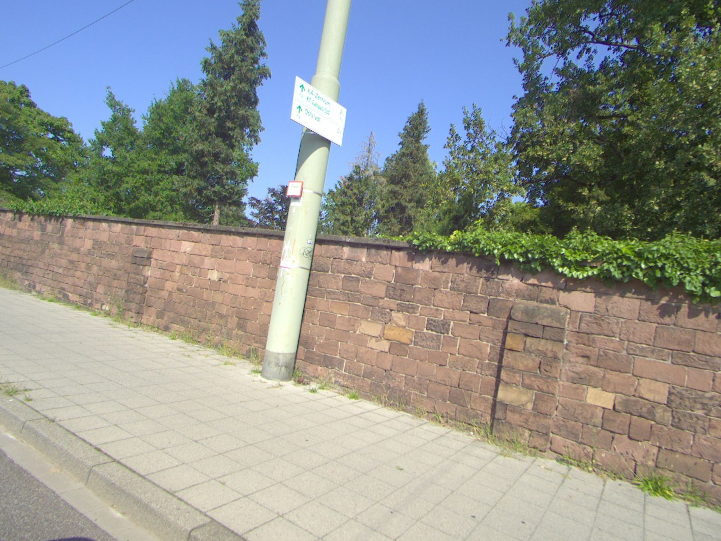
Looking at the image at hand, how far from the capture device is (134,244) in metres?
8.84

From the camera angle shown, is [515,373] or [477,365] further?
[477,365]

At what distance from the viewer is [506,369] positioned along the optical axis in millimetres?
4515

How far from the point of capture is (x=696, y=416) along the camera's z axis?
3702 millimetres

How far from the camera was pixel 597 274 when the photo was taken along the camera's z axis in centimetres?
422

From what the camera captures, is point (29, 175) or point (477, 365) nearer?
point (477, 365)

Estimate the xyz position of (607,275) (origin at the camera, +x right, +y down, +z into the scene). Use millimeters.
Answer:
(2356, 46, 4173)

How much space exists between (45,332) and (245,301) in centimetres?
300

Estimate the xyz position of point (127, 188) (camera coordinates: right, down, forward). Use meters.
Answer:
(-17.63, -5.96, 34.36)

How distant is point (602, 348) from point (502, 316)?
3.26 feet

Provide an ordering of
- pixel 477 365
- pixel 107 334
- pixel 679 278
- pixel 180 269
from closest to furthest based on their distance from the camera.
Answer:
pixel 679 278
pixel 477 365
pixel 107 334
pixel 180 269

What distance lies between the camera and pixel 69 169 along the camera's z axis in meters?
40.8

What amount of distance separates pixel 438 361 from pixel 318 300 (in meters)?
1.92

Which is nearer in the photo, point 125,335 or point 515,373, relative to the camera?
point 515,373

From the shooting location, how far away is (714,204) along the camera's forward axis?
29.5 feet

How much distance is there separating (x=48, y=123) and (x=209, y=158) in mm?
35778

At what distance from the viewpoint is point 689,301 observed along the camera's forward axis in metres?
3.88

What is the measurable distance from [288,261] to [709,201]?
7.35 metres

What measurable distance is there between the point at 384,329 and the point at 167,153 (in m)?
36.9

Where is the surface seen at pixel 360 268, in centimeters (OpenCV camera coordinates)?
(0, -3, 585)

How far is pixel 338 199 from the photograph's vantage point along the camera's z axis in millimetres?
26228

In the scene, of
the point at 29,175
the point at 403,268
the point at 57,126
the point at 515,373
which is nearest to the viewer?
the point at 515,373

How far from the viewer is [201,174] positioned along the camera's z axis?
16835 mm
